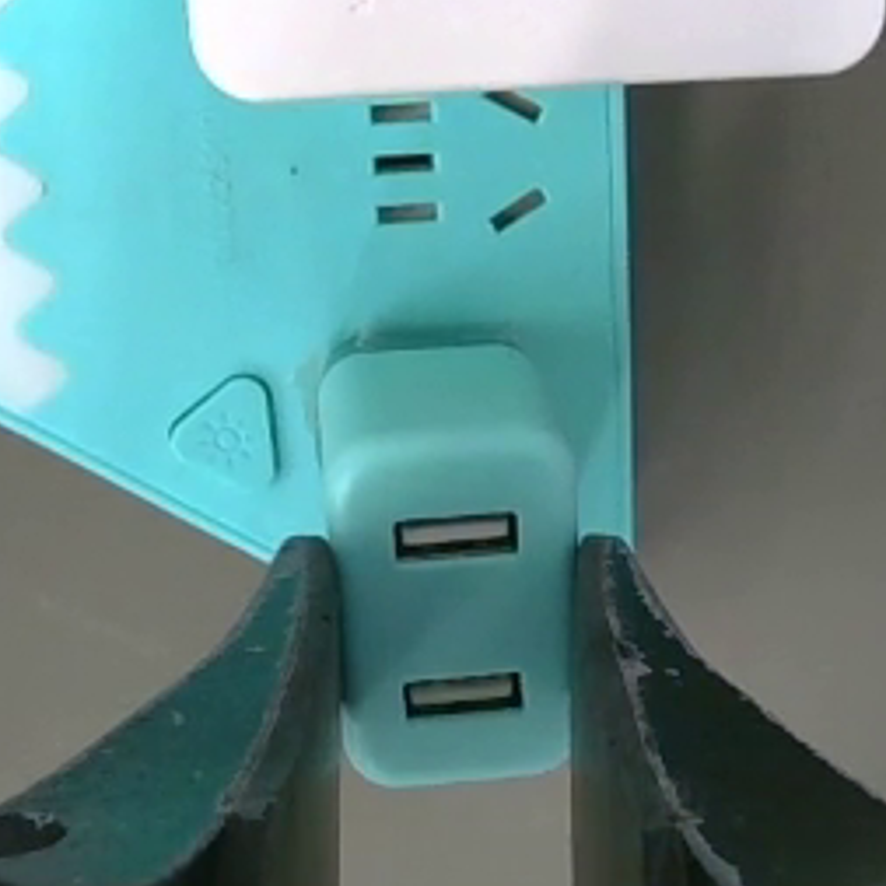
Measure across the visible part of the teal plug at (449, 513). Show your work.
Physical size: about 4.8 cm
Edge pixels: (440, 347), (466, 780)
Size in pixels = sqrt((466 - 440)^2 + (780 - 347)^2) = 434 px
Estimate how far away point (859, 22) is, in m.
0.13
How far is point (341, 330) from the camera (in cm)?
17.1
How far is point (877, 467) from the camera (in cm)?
21.3
